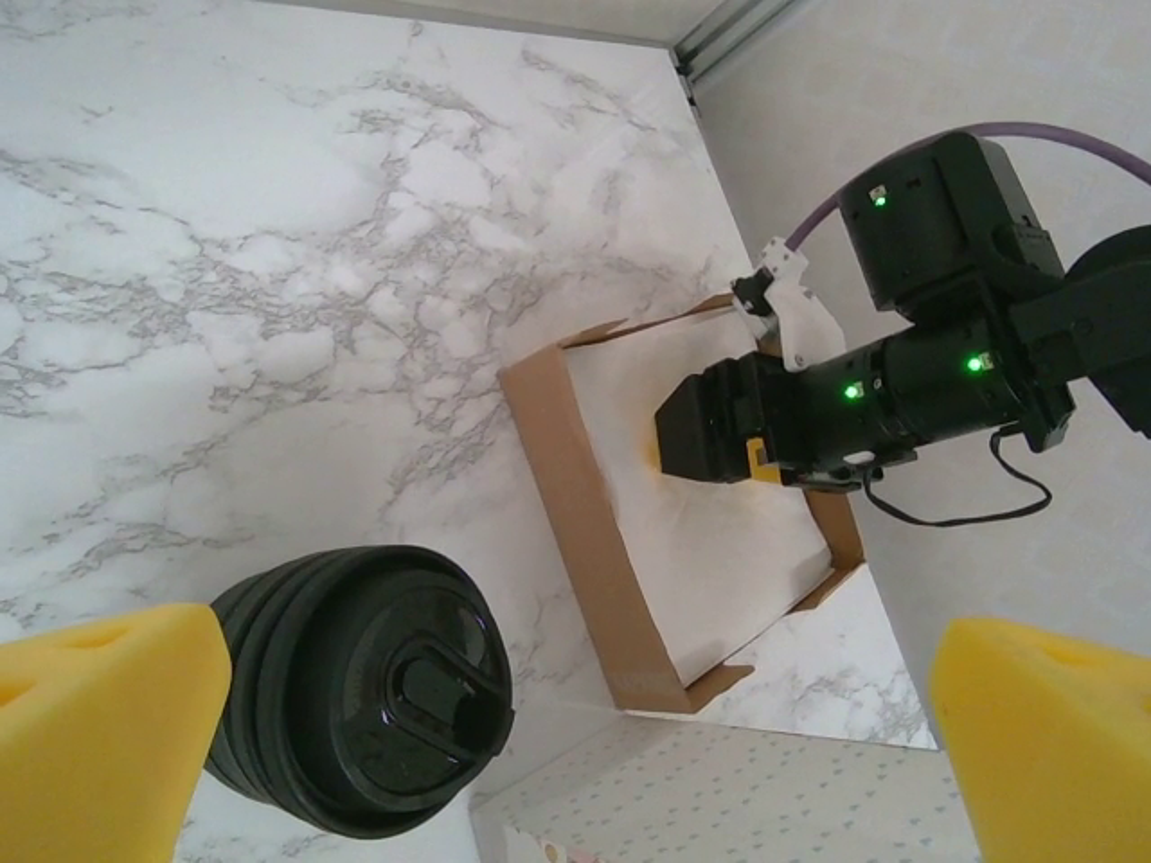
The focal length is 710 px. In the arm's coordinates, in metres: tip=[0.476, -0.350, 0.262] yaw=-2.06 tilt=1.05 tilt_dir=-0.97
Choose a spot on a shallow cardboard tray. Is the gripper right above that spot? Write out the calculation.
Shallow cardboard tray: at (562, 471)
Where the gripper would land: (270, 662)
Offset right in the picture ~ 0.157 m
Offset up in the picture ~ 0.105 m
Picture right, in the arm's axes = (cos(yaw), sin(yaw)) = (cos(-2.06), sin(-2.06)) = (-0.470, -0.883)
Picture up, in the arm's axes = (-sin(yaw), cos(yaw)) = (0.883, -0.470)
Move = offset right * picture right + offset up * picture up = 0.157 * (-0.470, -0.883) + 0.105 * (0.883, -0.470) = (0.019, -0.188) m
Target = tip + move = (0.476, -0.350) + (0.019, -0.188) = (0.495, -0.538) m
Distance to move = sqrt(0.019**2 + (-0.188)**2) = 0.189 m
Lined up (within 0.02 m)? 0.189 >= 0.02, so no
